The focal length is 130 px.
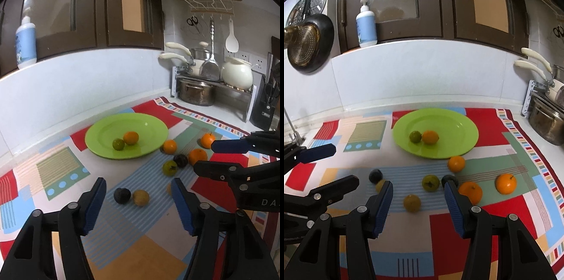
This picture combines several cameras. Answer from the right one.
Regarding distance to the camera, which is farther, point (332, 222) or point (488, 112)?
point (488, 112)

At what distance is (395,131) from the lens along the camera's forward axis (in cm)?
33.3

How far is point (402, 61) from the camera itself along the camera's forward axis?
34.3cm

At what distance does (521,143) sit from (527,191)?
0.550ft

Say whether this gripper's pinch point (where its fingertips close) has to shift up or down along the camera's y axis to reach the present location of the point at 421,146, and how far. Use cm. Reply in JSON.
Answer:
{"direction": "up", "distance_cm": 2.8}

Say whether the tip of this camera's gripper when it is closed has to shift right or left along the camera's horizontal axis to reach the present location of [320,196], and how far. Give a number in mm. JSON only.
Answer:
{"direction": "left", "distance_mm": 80}

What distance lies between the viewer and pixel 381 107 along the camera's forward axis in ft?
1.36

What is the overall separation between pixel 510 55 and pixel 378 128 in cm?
52.3

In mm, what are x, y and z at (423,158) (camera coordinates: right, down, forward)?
(-2, 40, 281)

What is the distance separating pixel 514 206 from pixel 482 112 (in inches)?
13.04

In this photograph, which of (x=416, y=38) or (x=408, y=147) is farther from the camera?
(x=416, y=38)

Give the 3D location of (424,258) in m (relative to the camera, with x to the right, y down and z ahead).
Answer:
(0.004, 0.161, 0.127)

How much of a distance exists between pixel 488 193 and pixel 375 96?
1.368ft

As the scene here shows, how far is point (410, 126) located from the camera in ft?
1.20

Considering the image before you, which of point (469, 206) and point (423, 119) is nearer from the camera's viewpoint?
point (469, 206)

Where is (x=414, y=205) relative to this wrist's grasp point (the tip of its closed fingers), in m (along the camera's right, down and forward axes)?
(-0.010, 0.053, 0.053)

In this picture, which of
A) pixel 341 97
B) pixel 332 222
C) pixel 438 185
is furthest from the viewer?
pixel 341 97

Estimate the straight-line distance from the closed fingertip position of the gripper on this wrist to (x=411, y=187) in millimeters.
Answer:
108

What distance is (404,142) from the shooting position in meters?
0.30

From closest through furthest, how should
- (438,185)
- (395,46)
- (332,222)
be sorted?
(332,222) < (438,185) < (395,46)

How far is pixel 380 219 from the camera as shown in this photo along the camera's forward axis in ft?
0.23

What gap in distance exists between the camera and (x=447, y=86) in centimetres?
40.5

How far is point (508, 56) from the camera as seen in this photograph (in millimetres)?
328

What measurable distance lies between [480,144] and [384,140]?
0.24 meters

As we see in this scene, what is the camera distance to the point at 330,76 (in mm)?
329

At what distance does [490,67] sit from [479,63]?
0.147ft

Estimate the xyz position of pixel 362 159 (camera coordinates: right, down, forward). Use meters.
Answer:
(-0.144, 0.044, 0.282)
